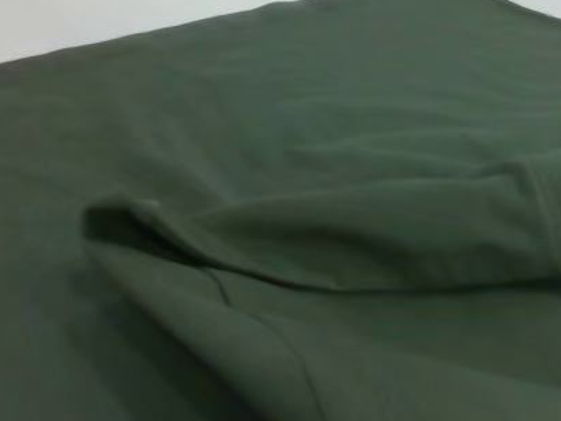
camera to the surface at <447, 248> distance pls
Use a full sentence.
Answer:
The depth of the surface at <447, 248> is 33.0 centimeters.
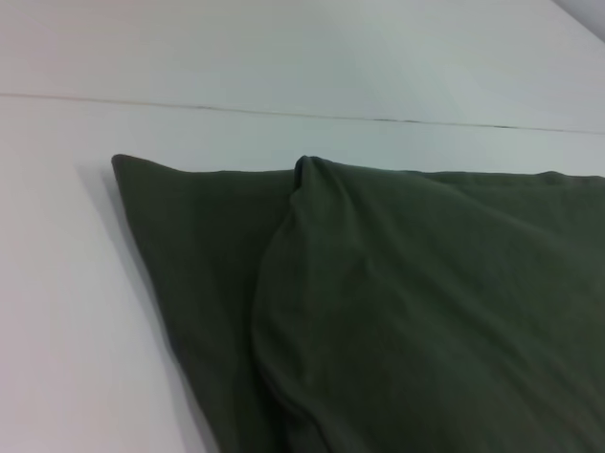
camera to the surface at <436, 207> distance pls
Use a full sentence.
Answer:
The depth of the surface at <436, 207> is 35.0 centimeters.
